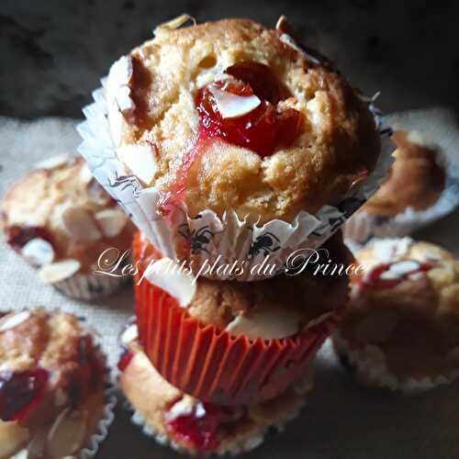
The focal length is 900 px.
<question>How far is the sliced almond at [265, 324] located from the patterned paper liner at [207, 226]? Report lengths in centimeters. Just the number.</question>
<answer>3.8</answer>
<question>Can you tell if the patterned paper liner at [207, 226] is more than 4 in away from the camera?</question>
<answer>yes</answer>
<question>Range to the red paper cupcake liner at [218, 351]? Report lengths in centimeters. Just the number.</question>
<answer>24.5</answer>
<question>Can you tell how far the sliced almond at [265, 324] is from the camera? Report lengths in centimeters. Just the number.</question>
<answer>24.2</answer>
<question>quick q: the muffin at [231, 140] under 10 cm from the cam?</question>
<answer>no</answer>
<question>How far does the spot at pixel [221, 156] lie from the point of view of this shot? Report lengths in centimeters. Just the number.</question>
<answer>21.7</answer>
